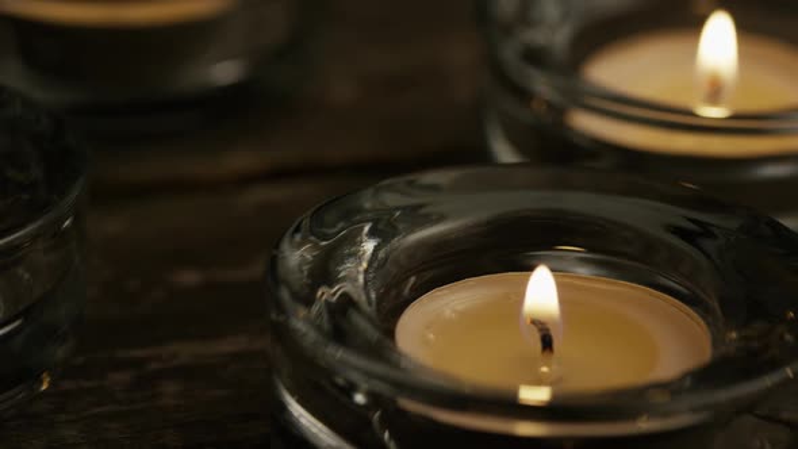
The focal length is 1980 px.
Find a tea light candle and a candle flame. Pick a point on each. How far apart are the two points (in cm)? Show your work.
Tea light candle: pixel (552, 334), depth ≈ 23.2 cm
Candle flame: pixel (716, 65), depth ≈ 30.1 cm
Gap across the image ≈ 4.8 cm
Depth gap = 30.1 − 23.2 = 6.9 cm
Straight-line distance = √(gap across the image² + depth gap²) = √(4.8² + 6.9²) = 8.4 cm
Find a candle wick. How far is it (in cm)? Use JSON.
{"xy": [545, 352], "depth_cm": 23.2}
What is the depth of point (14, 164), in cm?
25.3
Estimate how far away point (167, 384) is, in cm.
25.0
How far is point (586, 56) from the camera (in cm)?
32.5
